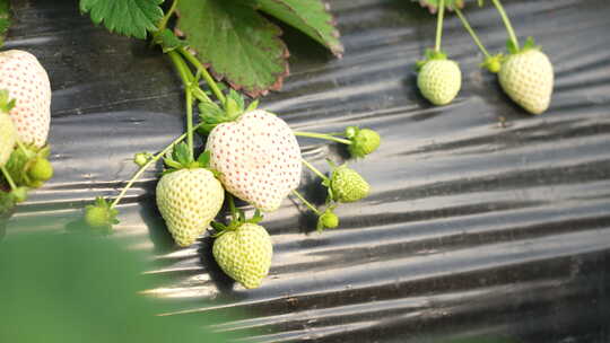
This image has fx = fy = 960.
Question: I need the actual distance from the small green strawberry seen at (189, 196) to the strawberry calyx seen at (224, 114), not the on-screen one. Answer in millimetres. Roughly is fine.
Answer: About 44 mm.

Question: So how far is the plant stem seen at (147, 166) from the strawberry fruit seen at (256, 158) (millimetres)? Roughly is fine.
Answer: About 48 mm.

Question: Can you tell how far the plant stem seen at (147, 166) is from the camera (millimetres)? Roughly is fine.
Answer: About 396 mm.

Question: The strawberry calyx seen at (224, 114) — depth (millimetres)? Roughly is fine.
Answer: About 396 mm.

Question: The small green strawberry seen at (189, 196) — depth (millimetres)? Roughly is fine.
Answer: About 369 mm.

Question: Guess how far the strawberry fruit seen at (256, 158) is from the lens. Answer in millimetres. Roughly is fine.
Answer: About 383 mm.

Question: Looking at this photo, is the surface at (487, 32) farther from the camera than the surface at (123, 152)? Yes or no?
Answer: Yes.

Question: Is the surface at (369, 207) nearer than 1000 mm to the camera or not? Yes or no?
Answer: Yes.

